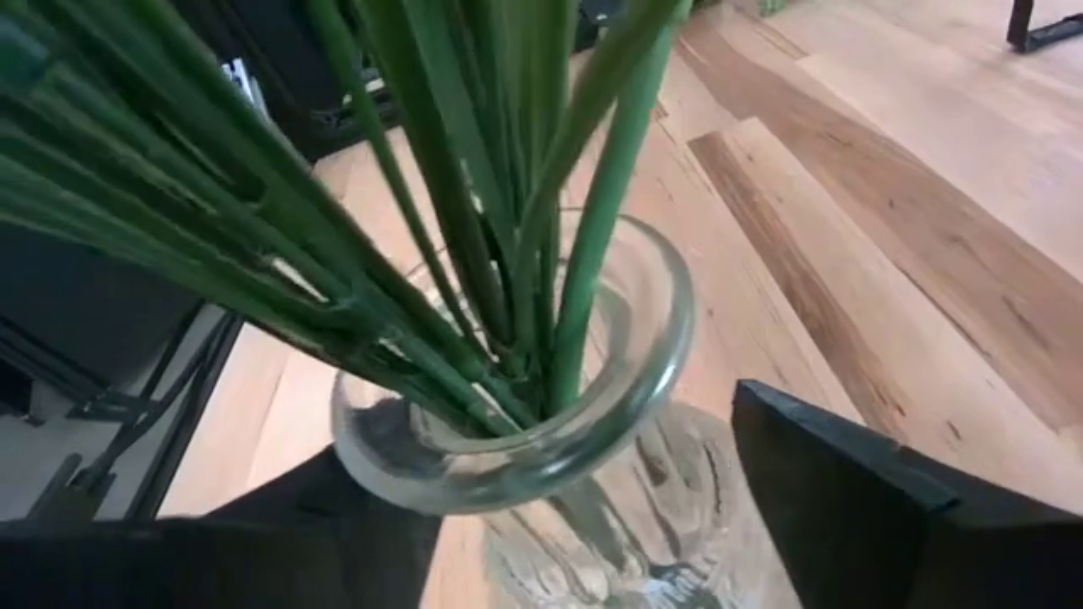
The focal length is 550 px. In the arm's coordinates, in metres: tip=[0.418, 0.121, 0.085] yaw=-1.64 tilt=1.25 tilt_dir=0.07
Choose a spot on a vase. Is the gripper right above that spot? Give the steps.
Vase: pixel (559, 471)
Going straight down, the gripper lands at: (695, 561)
Error right in the image ≈ -0.003 m
Error up in the image ≈ -0.027 m (as if seen from straight overhead; perspective puts the point's pixel above the landing spot)
Image right, in the arm's axes = (cos(yaw), sin(yaw)) = (cos(-1.64), sin(-1.64)) = (-0.069, -0.998)
Image up, in the arm's axes = (-sin(yaw), cos(yaw)) = (0.998, -0.069)
Move = error right · image right + error up · image up = -0.003 · (-0.069, -0.998) + (-0.027) · (0.998, -0.069) = (-0.027, 0.005) m
Goal = tip + move = (0.418, 0.121) + (-0.027, 0.005) = (0.391, 0.126) m
Distance to move = √((-0.027)² + 0.005²) = 0.027 m
Lined up (within 0.02 m)? 0.027 ≥ 0.02, so no
